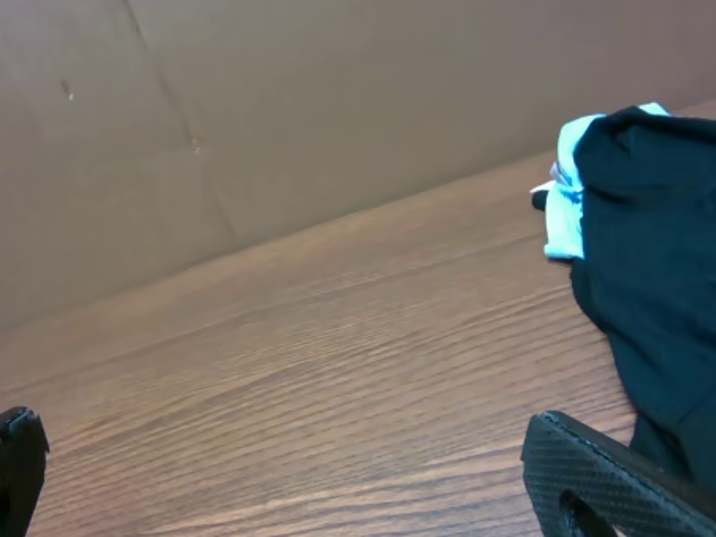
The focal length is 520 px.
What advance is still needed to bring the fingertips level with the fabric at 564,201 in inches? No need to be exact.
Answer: 14
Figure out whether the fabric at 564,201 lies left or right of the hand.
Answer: right
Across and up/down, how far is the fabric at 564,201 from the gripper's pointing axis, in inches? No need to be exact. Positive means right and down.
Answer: 10, 3
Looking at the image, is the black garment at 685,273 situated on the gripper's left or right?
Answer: right
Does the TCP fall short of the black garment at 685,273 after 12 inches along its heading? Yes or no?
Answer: no
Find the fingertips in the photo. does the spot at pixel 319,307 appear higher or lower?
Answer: higher
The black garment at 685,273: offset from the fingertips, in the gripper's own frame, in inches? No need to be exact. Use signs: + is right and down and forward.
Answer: 9, 3, 8
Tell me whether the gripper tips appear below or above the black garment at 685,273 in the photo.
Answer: below
